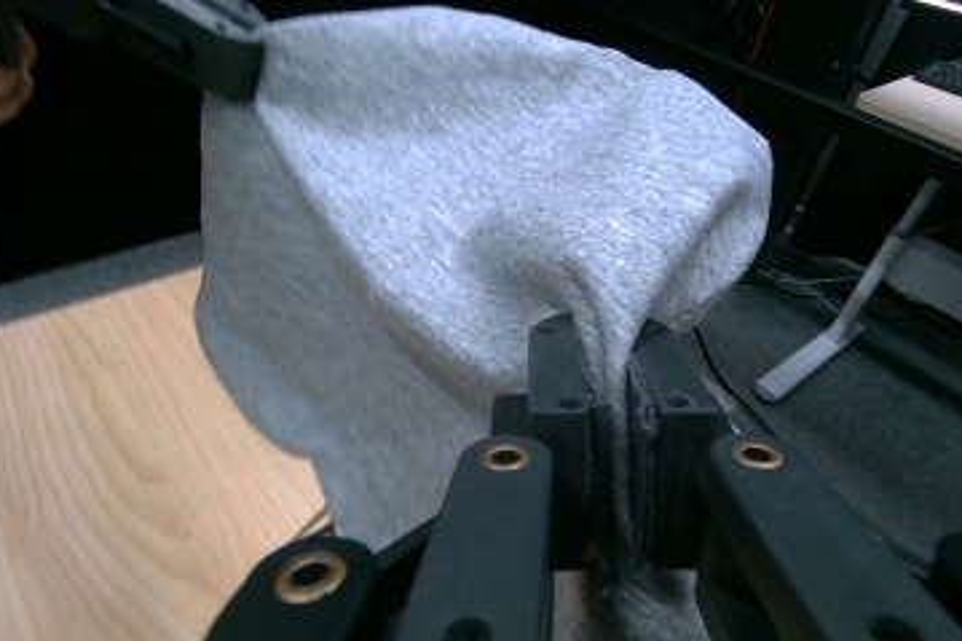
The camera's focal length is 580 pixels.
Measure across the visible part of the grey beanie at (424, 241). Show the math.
Real size ≈ 17.0 cm
Endpoints: (262, 433), (591, 47)
Size in pixels = √((591 - 262)² + (433 - 47)²) = 507 px
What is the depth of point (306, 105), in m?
0.176
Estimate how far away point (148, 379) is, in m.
0.455
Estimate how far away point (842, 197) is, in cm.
186.9
